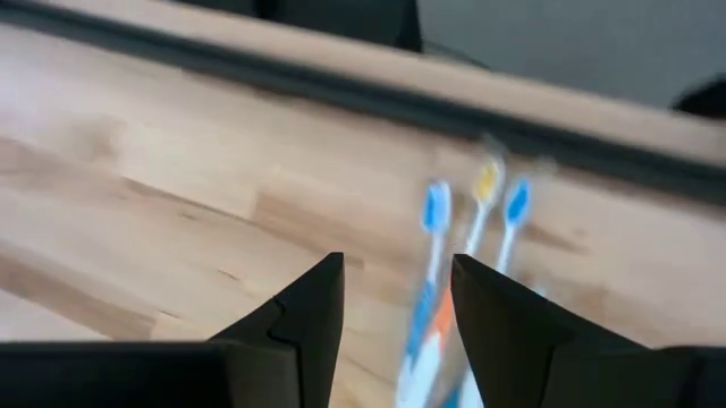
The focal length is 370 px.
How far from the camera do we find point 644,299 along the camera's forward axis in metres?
0.220

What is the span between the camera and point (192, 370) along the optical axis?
0.116 ft

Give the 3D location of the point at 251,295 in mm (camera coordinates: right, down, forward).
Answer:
(-84, 68, 275)

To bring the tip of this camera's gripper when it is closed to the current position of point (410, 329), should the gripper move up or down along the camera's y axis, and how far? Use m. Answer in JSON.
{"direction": "down", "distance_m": 0.066}

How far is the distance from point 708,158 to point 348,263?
220 mm

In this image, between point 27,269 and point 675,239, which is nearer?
point 675,239

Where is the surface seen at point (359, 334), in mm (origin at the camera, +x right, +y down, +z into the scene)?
(-3, 91, 258)

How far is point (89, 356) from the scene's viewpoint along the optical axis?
3.5cm

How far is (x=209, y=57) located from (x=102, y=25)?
9.6cm

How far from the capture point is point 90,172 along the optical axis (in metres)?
0.303

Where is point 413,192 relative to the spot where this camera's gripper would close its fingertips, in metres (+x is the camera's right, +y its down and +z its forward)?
(0.023, -0.027, 0.139)

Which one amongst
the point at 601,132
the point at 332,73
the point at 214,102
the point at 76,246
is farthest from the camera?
the point at 76,246

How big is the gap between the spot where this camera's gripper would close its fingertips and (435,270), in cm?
14.4

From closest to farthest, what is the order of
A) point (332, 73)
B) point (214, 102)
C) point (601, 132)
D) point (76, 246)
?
point (601, 132) → point (332, 73) → point (214, 102) → point (76, 246)

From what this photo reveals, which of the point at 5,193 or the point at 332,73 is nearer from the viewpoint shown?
the point at 332,73

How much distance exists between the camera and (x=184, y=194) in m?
0.285

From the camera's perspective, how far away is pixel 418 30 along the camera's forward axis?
62.8 cm

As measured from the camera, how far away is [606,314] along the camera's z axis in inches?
8.85

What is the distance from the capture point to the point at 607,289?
8.84 inches

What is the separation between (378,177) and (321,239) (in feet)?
0.197

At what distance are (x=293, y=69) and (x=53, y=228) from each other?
252 mm

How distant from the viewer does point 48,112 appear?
0.311 m

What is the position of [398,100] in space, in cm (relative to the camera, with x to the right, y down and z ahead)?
(2.3, -6.8, 23.7)

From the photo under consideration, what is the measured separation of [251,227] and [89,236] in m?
0.150

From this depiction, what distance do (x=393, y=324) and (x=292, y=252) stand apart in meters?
0.088

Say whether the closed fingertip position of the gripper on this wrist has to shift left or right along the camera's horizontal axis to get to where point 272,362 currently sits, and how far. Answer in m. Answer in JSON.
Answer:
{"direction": "left", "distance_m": 0.022}
